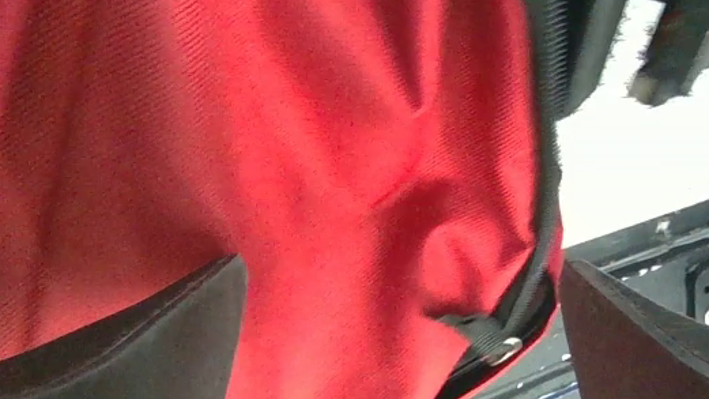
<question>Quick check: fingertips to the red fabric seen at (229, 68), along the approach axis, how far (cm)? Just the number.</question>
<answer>3.5</answer>
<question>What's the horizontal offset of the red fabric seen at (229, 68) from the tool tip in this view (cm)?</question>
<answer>4.3 to the left</answer>
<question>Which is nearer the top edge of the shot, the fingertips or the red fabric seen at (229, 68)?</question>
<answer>the red fabric seen at (229, 68)</answer>
